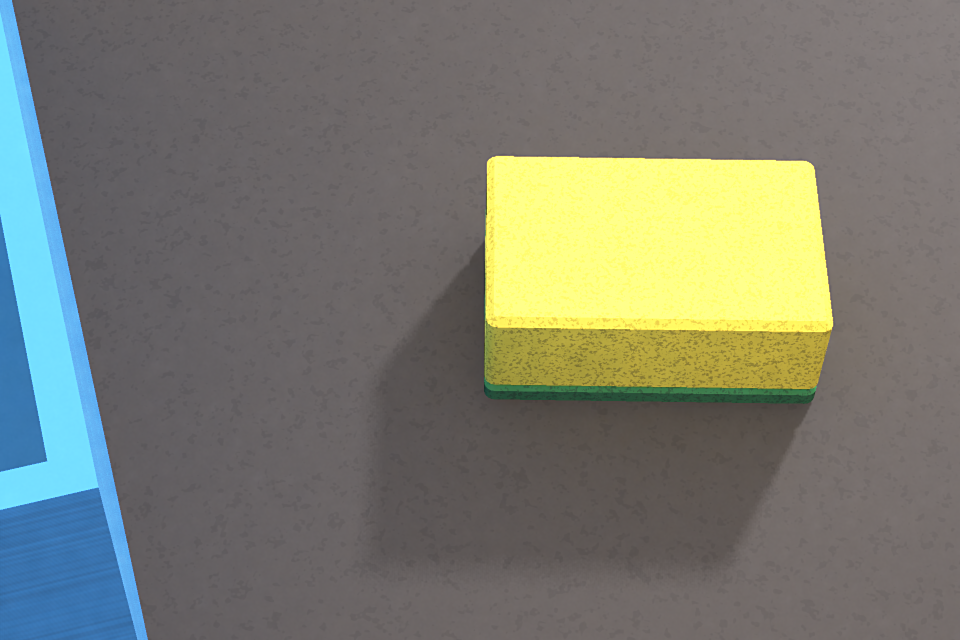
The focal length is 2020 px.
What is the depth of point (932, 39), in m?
0.628
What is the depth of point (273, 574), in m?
0.511
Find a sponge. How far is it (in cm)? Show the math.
Pixel: (654, 280)
Endpoints: (485, 277), (827, 282)
Size in the image = sqrt((827 - 485)**2 + (282 - 277)**2) = 342 px
Real size ~ 8.9 cm
Distance from the camera = focal length * real size / size in the image = 2020 * 8.9 / 342 = 52.6 cm
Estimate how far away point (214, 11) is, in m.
0.630
